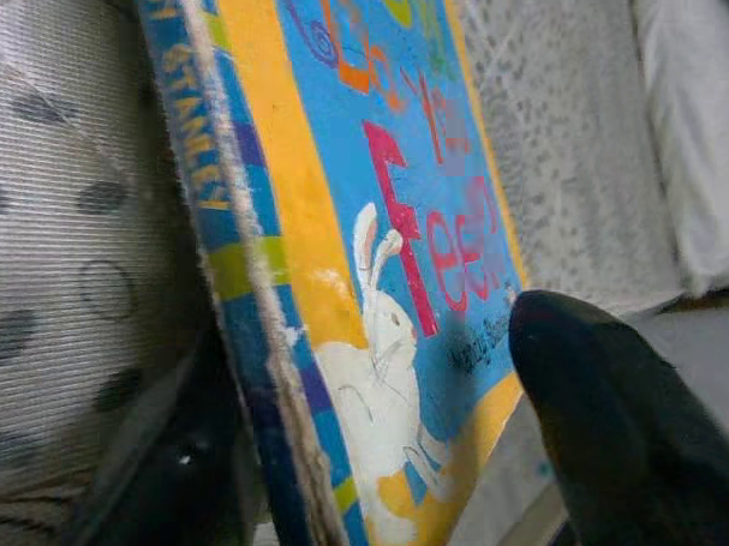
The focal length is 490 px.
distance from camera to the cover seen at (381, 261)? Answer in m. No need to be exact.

I'd say 0.10 meters.

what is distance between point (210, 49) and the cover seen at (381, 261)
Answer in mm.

Estimated: 49 millimeters.

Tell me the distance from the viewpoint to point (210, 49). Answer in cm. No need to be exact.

It's 7 centimeters away.

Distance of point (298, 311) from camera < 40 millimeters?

No.

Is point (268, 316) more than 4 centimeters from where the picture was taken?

Yes.

